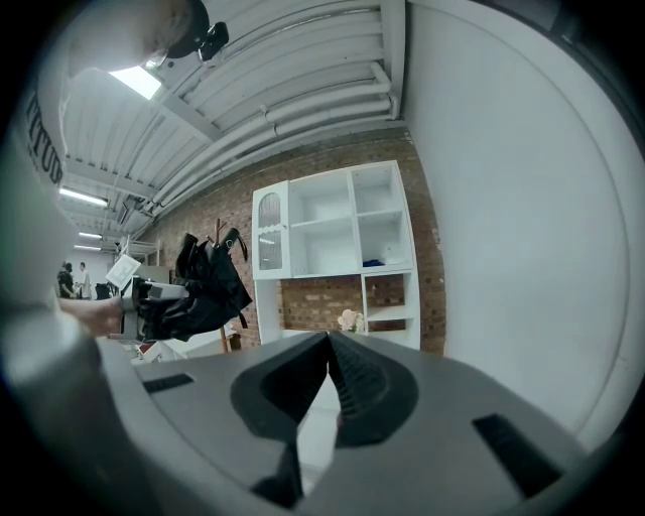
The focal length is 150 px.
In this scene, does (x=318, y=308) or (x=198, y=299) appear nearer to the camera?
(x=198, y=299)

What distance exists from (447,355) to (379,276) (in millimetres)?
800

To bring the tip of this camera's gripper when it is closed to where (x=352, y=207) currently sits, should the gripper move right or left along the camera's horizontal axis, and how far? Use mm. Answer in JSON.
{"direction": "right", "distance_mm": 143}

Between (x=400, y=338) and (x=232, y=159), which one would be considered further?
(x=232, y=159)

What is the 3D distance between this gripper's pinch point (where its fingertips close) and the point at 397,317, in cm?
77.4

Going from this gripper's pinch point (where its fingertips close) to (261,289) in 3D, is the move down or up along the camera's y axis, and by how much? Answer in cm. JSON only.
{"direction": "down", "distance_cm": 16.8}

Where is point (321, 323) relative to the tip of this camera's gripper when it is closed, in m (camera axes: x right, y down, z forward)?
(-0.042, 0.460, 1.038)

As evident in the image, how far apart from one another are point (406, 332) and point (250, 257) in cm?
144.6

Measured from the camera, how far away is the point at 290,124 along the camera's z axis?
1039 mm

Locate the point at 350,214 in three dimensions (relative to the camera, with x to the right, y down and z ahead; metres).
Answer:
(0.124, -0.248, 0.837)

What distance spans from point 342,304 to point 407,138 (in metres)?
1.56

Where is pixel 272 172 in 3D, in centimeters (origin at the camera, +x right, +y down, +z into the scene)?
(-56.8, -87.1, 138.8)

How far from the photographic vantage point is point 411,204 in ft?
3.41

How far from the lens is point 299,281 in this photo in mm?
1210

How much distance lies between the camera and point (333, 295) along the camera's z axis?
44.77 inches

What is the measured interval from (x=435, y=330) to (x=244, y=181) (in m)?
2.30

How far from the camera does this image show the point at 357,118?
3.366ft

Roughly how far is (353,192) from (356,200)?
23.2 cm

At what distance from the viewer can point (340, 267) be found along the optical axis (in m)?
1.05

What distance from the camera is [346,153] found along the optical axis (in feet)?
3.94

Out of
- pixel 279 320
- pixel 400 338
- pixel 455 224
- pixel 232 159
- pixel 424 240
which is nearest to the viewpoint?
pixel 455 224

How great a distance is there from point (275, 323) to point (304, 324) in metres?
0.23

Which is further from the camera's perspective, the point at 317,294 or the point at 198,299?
the point at 317,294

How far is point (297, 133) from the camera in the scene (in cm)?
117.9

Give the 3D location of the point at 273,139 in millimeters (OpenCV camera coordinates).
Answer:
(-532, -1156, 1218)

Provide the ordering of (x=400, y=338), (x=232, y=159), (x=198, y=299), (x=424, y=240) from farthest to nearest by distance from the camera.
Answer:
(x=232, y=159) → (x=424, y=240) → (x=400, y=338) → (x=198, y=299)

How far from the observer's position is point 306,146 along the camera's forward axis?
131.6 centimetres
